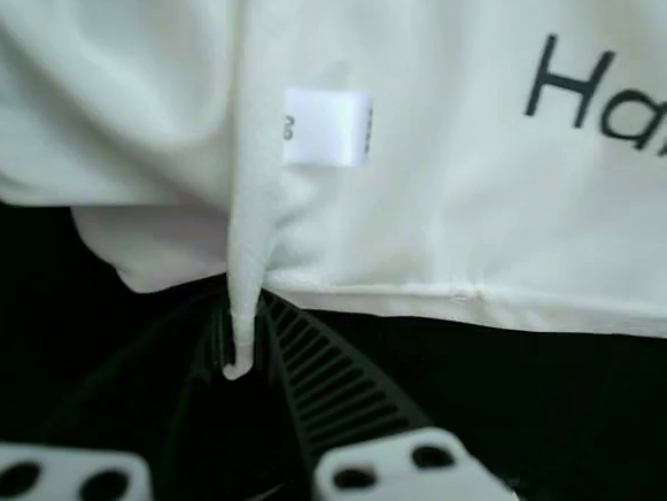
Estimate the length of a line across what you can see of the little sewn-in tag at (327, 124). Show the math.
True size ~ 2.3 cm
Edges: (326, 166), (329, 88)
Size in the image = sqrt((329 - 326)**2 + (166 - 88)**2) = 78 px
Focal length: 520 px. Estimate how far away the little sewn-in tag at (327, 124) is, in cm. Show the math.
Depth = focal length * true size / size in the image = 520 * 2.3 / 78 = 15.3 cm
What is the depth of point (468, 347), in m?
0.184
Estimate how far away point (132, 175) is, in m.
0.150
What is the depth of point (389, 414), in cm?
10.3
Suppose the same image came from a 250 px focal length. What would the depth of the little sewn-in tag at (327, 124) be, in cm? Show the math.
Depth = focal length * true size / size in the image = 250 * 2.3 / 78 = 7.4 cm
